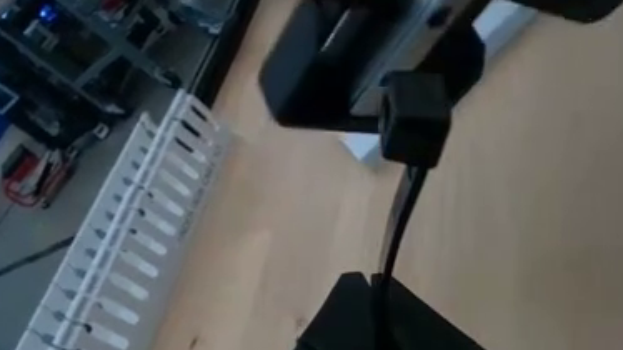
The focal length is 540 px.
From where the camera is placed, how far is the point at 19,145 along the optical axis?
142.88 inches

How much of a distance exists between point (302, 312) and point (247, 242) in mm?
71

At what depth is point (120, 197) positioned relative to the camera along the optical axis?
0.35 m

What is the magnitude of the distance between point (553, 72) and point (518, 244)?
0.250ft

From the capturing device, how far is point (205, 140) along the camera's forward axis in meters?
0.36

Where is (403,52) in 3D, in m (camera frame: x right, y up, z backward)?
(0.023, 0.030, -0.134)

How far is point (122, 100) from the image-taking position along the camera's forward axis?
365.4 centimetres

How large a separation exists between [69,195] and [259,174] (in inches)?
128.16

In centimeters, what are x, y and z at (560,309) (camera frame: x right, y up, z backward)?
(7.1, -3.8, -14.8)

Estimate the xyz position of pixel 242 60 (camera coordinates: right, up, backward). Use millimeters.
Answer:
(-58, 95, -459)

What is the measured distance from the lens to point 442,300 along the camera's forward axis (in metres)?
0.18

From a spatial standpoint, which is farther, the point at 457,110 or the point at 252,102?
the point at 252,102

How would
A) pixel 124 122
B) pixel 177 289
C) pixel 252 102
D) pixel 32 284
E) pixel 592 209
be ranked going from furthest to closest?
pixel 124 122
pixel 32 284
pixel 252 102
pixel 177 289
pixel 592 209

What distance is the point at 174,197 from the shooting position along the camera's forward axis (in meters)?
0.33

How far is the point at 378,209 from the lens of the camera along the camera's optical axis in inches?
8.95

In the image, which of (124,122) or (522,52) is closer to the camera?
(522,52)

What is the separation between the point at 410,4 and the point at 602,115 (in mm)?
88

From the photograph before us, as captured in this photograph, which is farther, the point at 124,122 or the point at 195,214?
the point at 124,122

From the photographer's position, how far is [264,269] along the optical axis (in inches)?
10.15

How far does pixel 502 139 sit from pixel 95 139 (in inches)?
146.30

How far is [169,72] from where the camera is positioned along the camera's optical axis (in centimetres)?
331.0

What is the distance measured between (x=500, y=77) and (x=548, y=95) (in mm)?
29

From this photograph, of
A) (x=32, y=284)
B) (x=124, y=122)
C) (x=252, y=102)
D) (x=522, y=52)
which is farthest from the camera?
(x=124, y=122)
